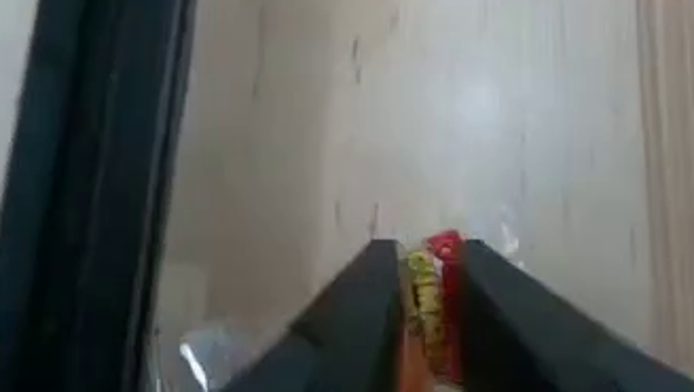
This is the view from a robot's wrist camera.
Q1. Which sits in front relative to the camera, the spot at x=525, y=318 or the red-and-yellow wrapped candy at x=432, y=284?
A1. spot at x=525, y=318

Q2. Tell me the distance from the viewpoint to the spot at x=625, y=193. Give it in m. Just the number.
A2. 0.120

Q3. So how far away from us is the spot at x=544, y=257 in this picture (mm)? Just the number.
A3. 117

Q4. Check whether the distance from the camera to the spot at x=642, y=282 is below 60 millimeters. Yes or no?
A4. no

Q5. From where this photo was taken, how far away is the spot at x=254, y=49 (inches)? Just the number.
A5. 4.6

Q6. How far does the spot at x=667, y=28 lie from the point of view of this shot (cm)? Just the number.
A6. 12.5

